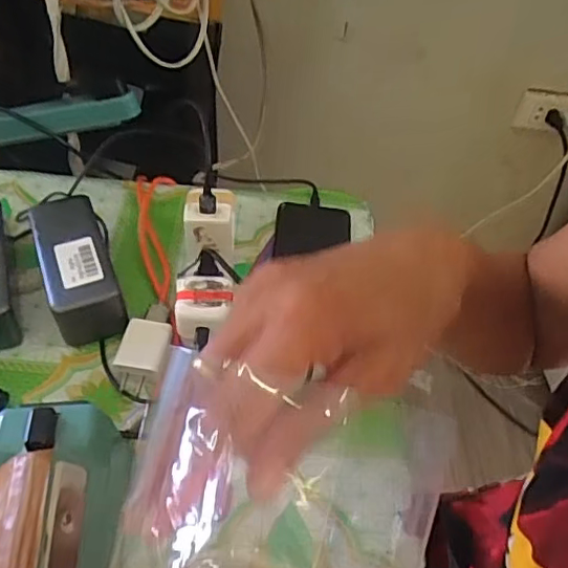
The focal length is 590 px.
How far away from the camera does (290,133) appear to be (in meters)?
1.219

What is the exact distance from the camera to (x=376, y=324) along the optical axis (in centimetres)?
19.8

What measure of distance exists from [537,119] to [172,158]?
2.039ft

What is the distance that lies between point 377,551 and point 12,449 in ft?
0.768

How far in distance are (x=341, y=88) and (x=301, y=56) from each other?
0.150 metres

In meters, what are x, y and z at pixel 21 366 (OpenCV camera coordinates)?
(-0.208, 0.065, 0.470)

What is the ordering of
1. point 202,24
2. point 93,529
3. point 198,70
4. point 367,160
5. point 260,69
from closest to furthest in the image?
point 93,529
point 202,24
point 198,70
point 260,69
point 367,160

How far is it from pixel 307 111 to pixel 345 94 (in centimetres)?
7.9

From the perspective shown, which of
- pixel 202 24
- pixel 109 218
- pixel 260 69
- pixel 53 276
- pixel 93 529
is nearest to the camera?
pixel 93 529

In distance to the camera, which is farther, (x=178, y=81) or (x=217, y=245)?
(x=178, y=81)

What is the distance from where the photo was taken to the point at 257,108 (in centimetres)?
111.5

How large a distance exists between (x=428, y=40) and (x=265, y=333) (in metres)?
0.946

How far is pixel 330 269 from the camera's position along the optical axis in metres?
0.203

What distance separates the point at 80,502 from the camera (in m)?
0.339

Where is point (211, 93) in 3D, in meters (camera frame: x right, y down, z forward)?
(-0.101, -0.265, 0.825)

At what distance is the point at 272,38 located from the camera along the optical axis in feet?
3.056

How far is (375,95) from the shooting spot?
3.790 feet

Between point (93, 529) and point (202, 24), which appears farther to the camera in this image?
point (202, 24)

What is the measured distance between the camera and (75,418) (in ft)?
1.166

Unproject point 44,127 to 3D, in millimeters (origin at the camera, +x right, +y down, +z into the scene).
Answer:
(-291, -190, 719)

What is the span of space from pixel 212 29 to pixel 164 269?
0.943ft

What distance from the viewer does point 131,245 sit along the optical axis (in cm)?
56.7

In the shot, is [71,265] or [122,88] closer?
[71,265]
